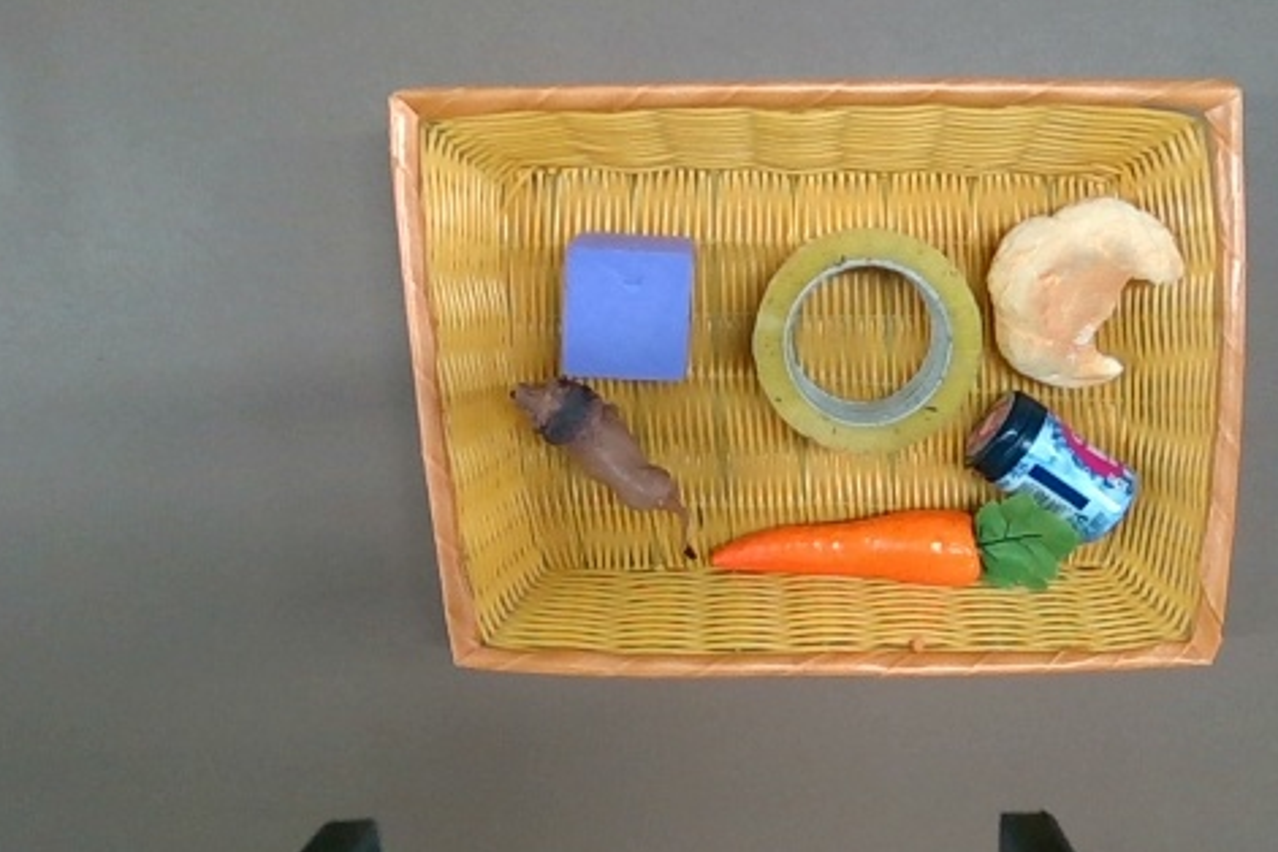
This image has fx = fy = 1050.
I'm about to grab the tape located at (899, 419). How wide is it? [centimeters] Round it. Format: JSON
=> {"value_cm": 11}
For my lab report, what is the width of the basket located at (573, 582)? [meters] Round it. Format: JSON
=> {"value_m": 0.39}
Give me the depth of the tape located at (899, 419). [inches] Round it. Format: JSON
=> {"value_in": 20}
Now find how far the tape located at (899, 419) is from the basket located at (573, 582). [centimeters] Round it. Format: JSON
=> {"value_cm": 20}
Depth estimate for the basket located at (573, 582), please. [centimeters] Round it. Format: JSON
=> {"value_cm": 57}
